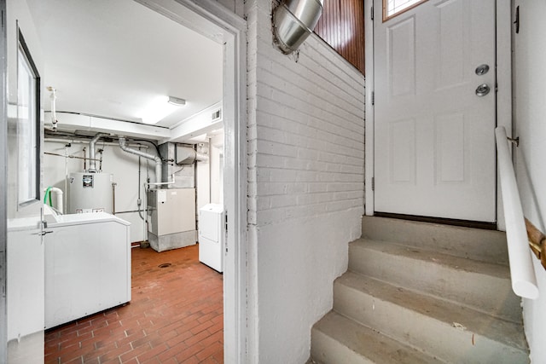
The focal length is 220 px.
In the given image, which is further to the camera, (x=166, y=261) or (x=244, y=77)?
(x=166, y=261)

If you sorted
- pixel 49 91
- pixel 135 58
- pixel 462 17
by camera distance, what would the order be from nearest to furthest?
1. pixel 462 17
2. pixel 135 58
3. pixel 49 91

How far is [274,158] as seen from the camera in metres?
1.29

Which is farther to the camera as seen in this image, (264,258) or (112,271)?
(112,271)

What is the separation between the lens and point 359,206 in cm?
218

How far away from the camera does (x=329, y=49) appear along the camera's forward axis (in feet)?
5.77

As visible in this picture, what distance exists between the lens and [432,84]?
6.15ft

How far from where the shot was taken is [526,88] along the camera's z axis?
1.08 meters

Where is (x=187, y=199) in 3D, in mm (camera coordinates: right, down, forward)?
(-1975, 393, 4973)

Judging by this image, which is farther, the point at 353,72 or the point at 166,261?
the point at 166,261

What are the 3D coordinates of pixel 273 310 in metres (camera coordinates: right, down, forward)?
(0.00, 0.77, 1.29)

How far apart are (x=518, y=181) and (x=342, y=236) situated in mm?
1136

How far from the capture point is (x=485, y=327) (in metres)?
1.21

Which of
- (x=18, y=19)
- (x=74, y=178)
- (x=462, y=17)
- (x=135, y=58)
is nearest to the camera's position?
(x=18, y=19)

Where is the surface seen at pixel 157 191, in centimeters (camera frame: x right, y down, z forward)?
(-245, 20, 457)

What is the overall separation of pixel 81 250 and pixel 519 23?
3.87 meters

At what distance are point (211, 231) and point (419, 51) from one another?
3.43 metres

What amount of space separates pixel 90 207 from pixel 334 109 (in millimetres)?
4476

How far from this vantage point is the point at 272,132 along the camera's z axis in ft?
4.21

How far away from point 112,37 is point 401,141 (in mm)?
2700

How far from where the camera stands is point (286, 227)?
1373 millimetres

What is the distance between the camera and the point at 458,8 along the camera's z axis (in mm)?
1756

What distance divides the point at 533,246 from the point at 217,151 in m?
5.35
